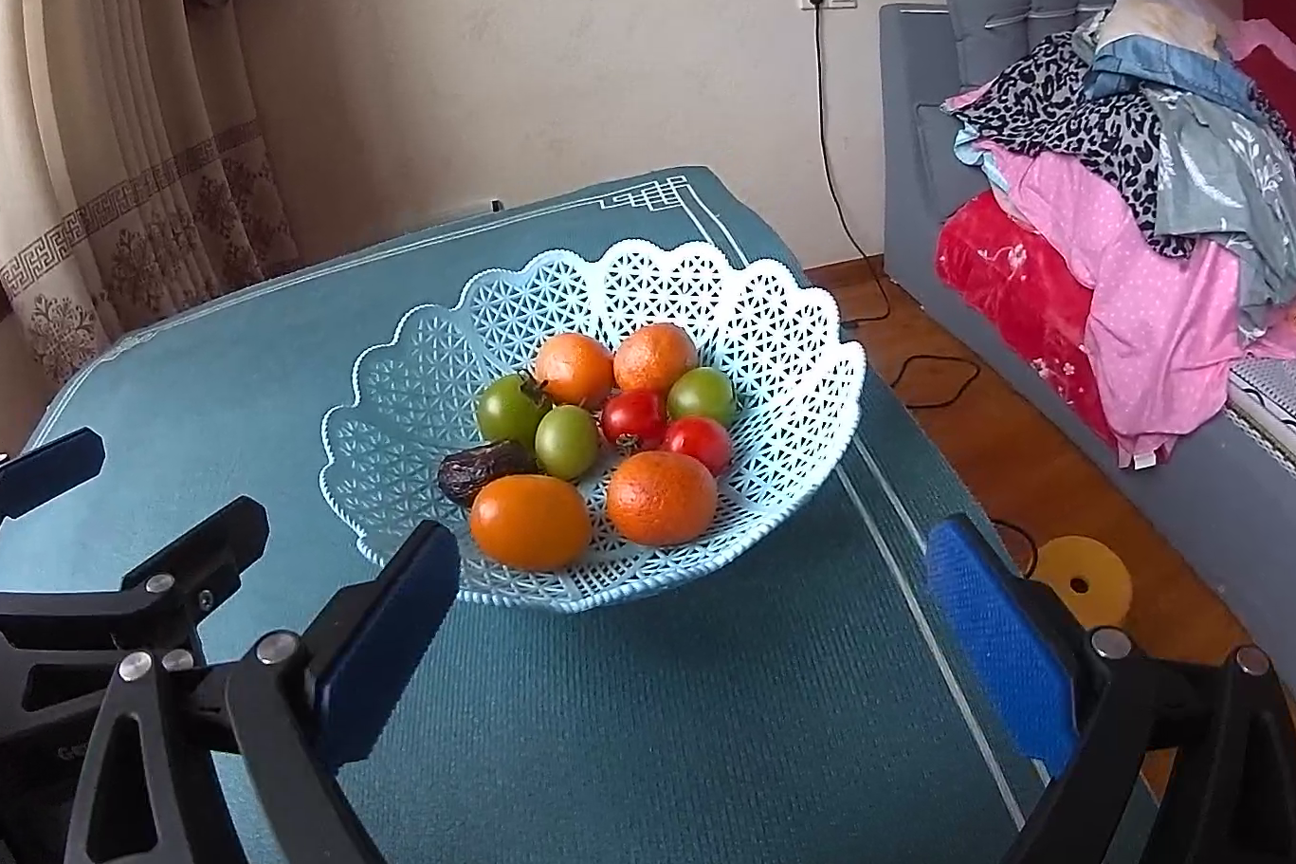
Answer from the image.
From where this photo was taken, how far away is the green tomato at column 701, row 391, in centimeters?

25.1

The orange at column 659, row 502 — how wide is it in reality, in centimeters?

3.9

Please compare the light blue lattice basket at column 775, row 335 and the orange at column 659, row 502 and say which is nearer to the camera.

orange

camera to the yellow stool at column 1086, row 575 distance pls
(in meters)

0.749

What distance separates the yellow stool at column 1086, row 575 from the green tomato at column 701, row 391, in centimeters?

88.3

